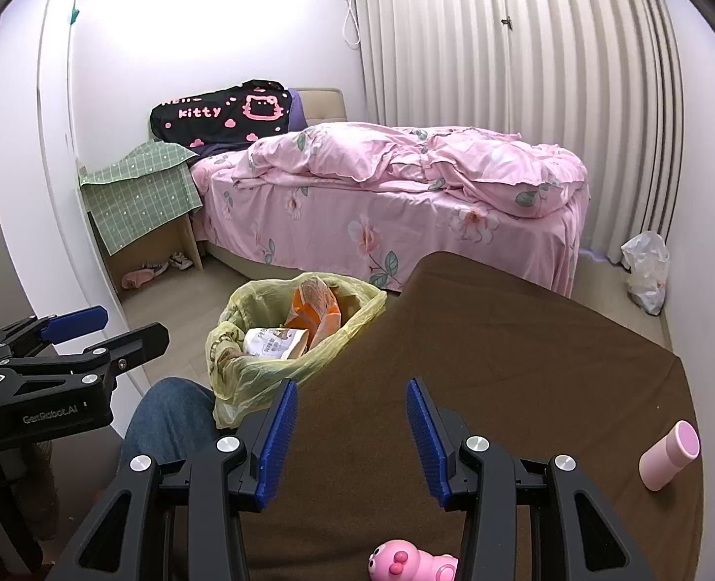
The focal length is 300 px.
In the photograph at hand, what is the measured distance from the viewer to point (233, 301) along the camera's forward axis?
0.45 metres

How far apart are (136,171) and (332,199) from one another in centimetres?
117.2

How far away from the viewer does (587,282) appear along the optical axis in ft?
4.70

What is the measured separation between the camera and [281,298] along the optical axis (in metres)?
0.50

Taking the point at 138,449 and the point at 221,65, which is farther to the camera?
the point at 221,65

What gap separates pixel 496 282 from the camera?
0.47 metres

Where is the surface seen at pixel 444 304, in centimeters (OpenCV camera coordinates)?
(12.2, 1.8, 41.3)

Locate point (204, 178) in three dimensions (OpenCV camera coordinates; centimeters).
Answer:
(-81.4, -61.3, 141.1)

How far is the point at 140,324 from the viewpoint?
128.4 cm

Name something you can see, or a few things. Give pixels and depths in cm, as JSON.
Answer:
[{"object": "brown cloth-covered table", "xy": [524, 374], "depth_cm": 30.5}]

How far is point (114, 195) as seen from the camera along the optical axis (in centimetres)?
113.8

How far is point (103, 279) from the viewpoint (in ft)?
3.28

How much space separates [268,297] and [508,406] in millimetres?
390

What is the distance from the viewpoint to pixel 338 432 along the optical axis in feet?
0.81

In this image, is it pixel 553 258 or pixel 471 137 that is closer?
pixel 553 258

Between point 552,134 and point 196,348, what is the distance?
253.0 cm

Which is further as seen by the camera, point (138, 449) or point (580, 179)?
point (580, 179)

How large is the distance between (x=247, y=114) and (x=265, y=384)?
205.6cm
